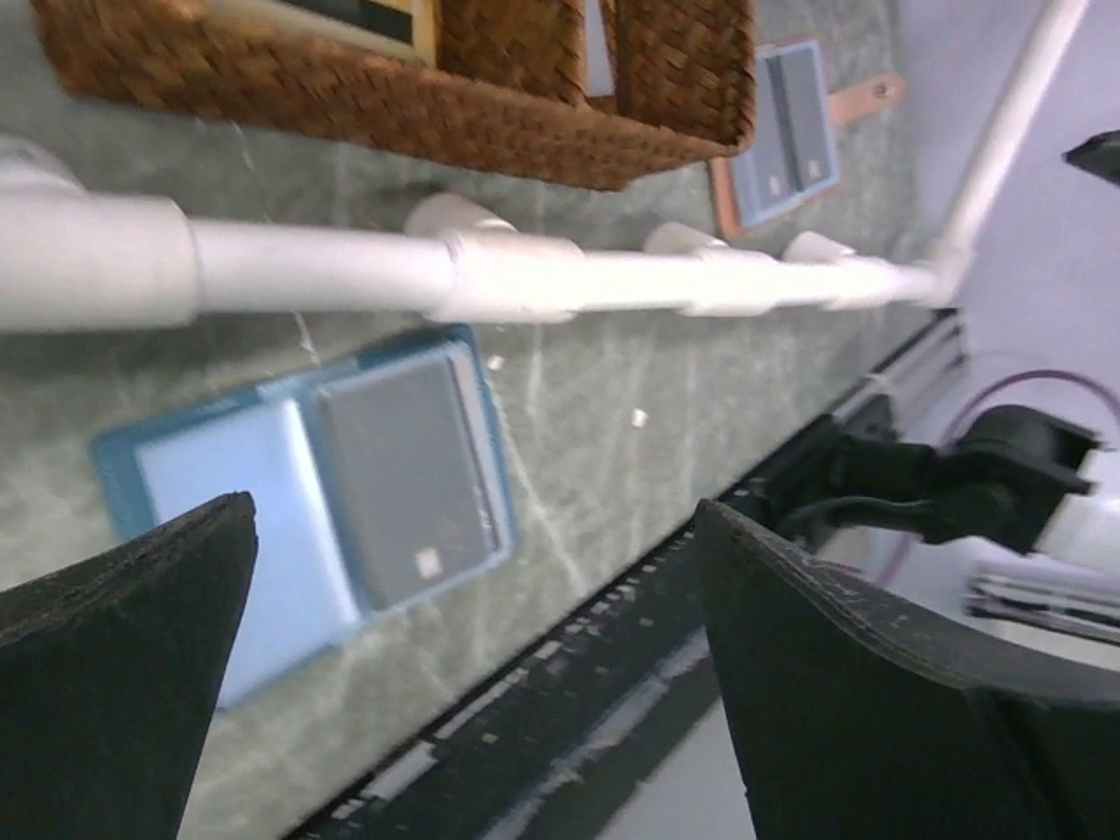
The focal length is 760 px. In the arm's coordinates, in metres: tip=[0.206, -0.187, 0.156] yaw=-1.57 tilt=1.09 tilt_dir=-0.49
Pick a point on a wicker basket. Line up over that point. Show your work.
Wicker basket: pixel (496, 118)
Going straight down, the gripper lands at: (197, 476)
Offset right in the image: about 0.074 m
Offset up in the image: about 0.123 m
Image right, in the arm's axes = (cos(yaw), sin(yaw)) = (cos(-1.57), sin(-1.57)) = (0.001, -1.000)
Image up, in the arm's axes = (-sin(yaw), cos(yaw)) = (1.000, 0.001)
Move = offset right * image right + offset up * image up = 0.074 * (0.001, -1.000) + 0.123 * (1.000, 0.001) = (0.123, -0.074) m
Goal = tip + move = (0.206, -0.187) + (0.123, -0.074) = (0.329, -0.261) m
Length of the move = sqrt(0.123^2 + (-0.074)^2) = 0.144 m
Already lined up (within 0.02 m)? 0.144 >= 0.02, so no
